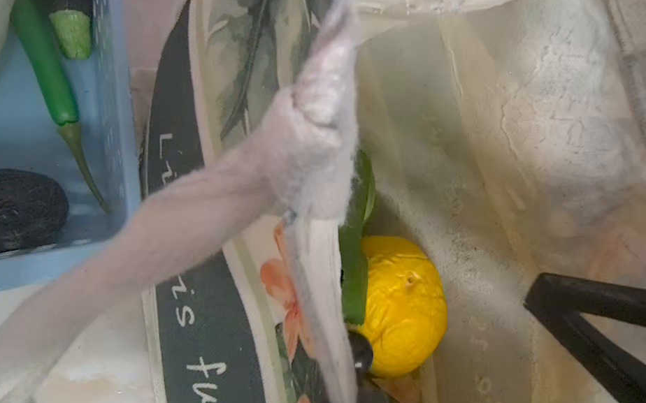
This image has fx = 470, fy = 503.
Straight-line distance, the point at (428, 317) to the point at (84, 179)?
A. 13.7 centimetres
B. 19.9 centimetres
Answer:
B. 19.9 centimetres
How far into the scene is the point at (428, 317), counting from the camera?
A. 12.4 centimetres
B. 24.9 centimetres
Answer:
B. 24.9 centimetres
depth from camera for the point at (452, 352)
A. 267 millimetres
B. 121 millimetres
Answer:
A. 267 millimetres
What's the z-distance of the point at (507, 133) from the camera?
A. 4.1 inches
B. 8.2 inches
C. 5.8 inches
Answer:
B. 8.2 inches
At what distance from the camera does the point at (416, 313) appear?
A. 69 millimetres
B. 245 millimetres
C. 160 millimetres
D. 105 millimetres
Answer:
B. 245 millimetres
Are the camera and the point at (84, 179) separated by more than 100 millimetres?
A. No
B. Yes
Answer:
B. Yes
